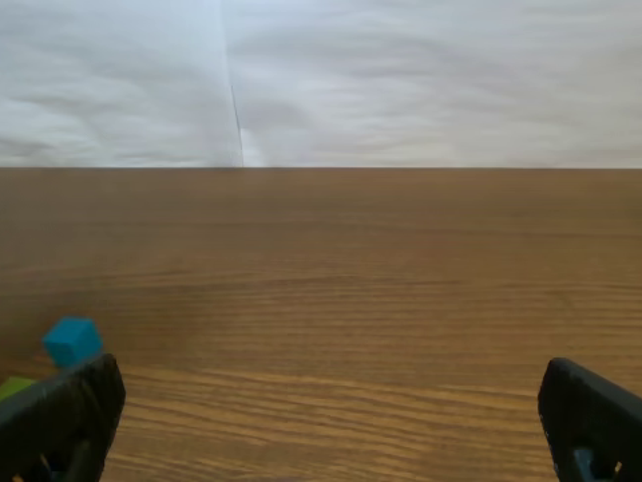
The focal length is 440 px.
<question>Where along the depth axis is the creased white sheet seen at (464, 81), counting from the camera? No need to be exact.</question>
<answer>roughly 22 inches</answer>
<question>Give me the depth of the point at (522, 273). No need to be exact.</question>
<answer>roughly 16 inches</answer>
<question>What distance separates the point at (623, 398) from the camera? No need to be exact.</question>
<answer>roughly 3 inches</answer>
